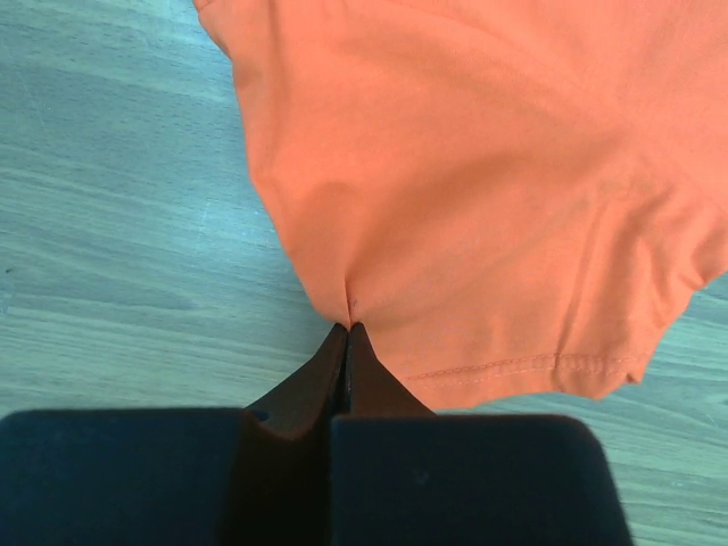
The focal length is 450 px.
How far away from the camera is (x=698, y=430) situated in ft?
0.709

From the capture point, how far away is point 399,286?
172 mm

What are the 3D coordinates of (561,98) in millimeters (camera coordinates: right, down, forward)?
(69, -64, 156)

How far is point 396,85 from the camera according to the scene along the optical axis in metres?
0.154

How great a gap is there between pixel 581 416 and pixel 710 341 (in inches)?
2.56

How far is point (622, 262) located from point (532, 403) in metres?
0.076

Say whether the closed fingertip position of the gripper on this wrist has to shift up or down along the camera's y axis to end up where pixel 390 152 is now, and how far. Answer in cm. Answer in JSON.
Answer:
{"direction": "up", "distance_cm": 6.2}

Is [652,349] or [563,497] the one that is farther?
[652,349]

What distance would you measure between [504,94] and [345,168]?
0.062m

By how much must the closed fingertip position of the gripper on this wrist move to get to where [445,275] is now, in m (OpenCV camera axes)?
(0.036, -0.018, 0.025)

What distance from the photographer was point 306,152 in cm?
16.0

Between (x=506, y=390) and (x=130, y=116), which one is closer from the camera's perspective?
(x=130, y=116)

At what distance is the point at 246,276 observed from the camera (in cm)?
18.1

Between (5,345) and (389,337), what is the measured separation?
16.6 centimetres

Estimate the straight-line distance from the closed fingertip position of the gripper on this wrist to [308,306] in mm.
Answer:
42

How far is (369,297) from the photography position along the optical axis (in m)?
0.173

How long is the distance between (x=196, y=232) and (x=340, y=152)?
0.065m

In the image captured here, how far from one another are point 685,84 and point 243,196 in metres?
0.164

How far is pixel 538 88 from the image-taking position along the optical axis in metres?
0.154

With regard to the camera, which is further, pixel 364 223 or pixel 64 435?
pixel 364 223

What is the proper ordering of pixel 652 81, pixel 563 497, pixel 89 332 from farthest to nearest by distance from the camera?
1. pixel 89 332
2. pixel 652 81
3. pixel 563 497

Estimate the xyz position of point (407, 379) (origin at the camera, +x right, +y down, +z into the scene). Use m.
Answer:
(0.018, 0.044, 0.195)

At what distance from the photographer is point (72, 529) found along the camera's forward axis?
29mm

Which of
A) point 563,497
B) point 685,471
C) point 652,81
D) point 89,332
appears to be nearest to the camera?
point 563,497

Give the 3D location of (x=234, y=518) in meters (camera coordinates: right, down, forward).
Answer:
(-0.010, 0.019, 0.034)

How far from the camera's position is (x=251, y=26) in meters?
0.143

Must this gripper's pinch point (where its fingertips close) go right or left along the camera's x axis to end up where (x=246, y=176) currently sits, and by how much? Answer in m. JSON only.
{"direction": "left", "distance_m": 0.039}
